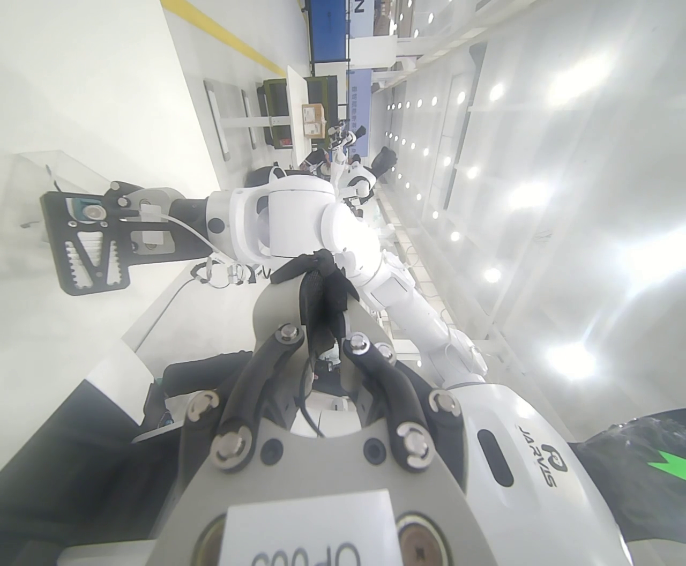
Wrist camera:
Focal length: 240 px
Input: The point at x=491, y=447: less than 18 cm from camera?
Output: no
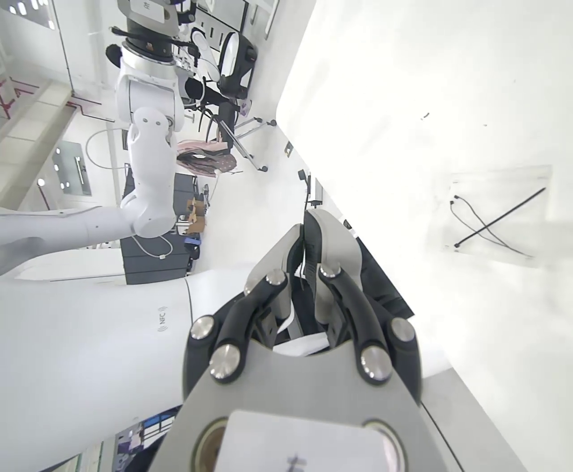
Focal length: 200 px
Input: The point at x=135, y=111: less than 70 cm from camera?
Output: yes
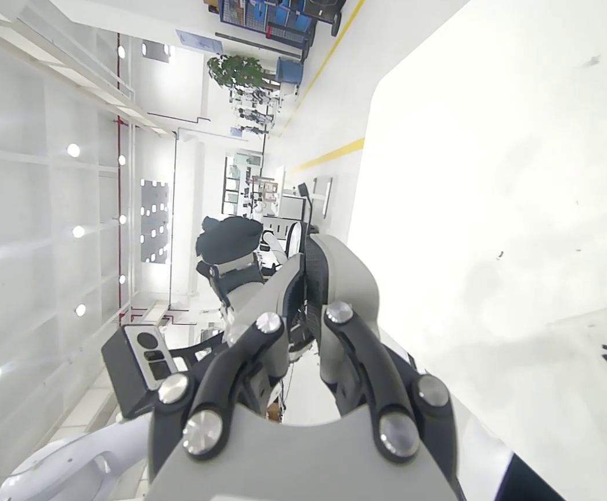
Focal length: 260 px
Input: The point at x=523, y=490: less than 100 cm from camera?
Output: yes
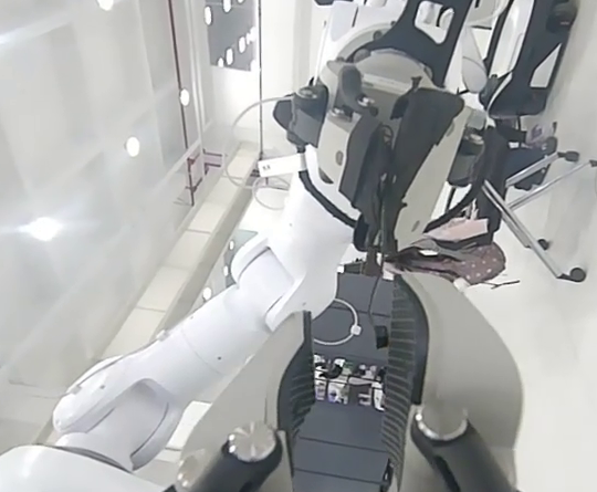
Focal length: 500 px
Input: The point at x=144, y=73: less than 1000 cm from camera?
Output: yes
